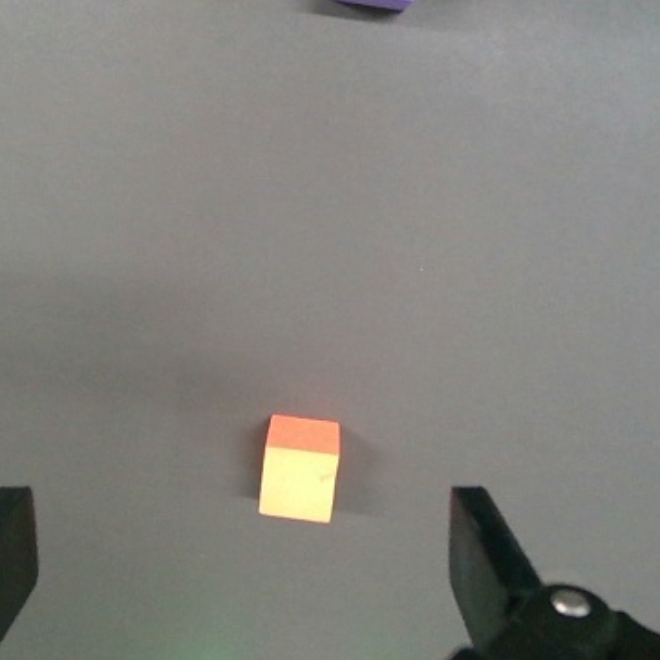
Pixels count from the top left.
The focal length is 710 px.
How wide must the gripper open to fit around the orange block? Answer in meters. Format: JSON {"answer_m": 0.058}
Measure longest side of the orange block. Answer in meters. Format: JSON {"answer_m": 0.082}
